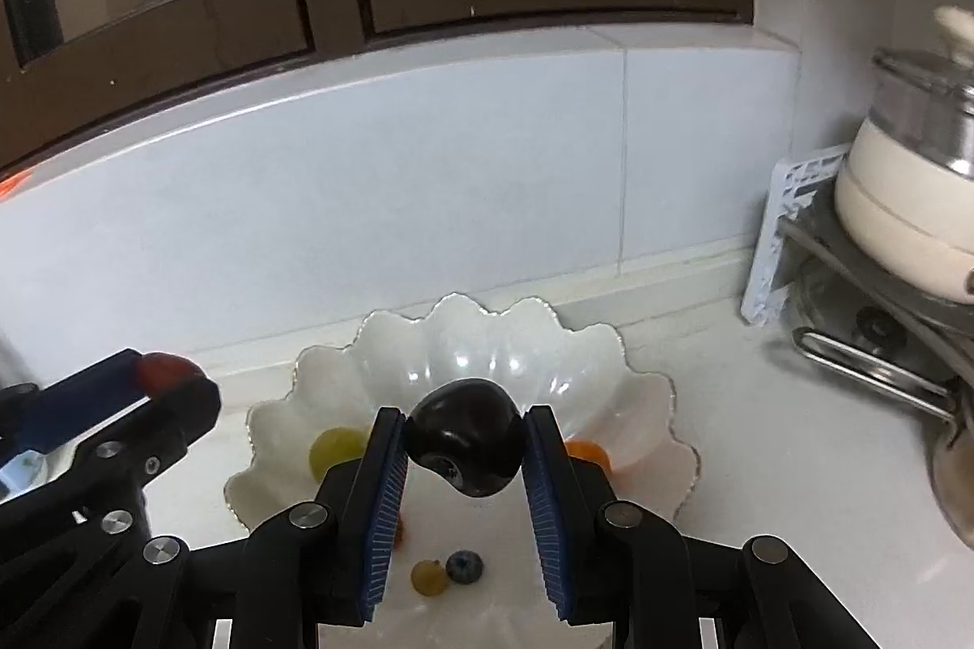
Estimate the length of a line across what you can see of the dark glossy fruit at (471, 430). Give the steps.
Real span: about 2.6 cm
Edge pixels: (442, 476), (499, 388)
Span in the image = sqrt((499 - 442)^2 + (476 - 388)^2) = 105 px
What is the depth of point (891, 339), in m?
0.33
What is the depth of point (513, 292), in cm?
41.7
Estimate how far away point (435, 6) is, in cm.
33.2
